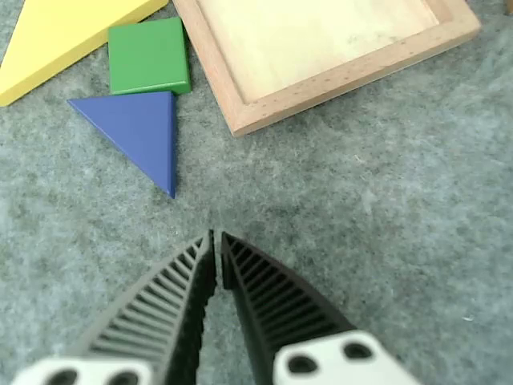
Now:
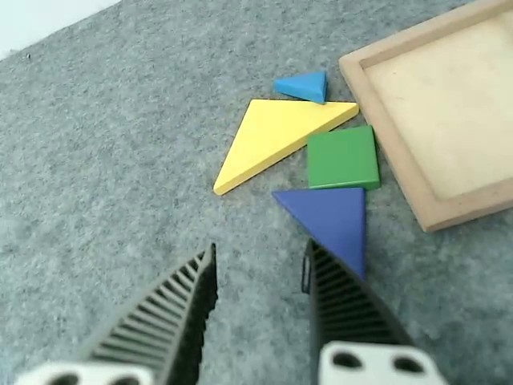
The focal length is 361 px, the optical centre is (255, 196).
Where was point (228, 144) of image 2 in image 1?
[9, 38]
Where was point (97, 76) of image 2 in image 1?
out of view
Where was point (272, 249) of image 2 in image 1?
[76, 167]
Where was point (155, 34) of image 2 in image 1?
out of view
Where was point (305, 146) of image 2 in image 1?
[107, 42]
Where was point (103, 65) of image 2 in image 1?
out of view
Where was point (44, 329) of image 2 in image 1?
out of view
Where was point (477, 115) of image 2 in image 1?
[287, 8]
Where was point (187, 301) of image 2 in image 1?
on the gripper
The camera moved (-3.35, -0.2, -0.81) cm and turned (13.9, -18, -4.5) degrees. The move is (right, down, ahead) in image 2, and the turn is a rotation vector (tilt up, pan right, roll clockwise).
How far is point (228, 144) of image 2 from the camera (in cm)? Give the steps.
Match in image 1: (9, 38)
Lens distortion: small
Without the rotation = (9, 38) rotated by (-13.9, 18, 4.5) degrees = (167, 137)
Parallax in x = 167 - 228 = -61 px
Pixels from centre = 167 - 255 = -88 px
Depth = (focal length * move right - pixels from centre * move ahead) / parallax = (361 * (-3.35) - (-88) * (-0.81)) / (-61) = (-1209.35 - 71.28) / (-61) = -1280.63 / (-61) = 21.0 cm
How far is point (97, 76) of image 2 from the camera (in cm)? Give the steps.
Match in image 1: out of view, so can't triangulate
Depth by eye ~ 29.4 cm
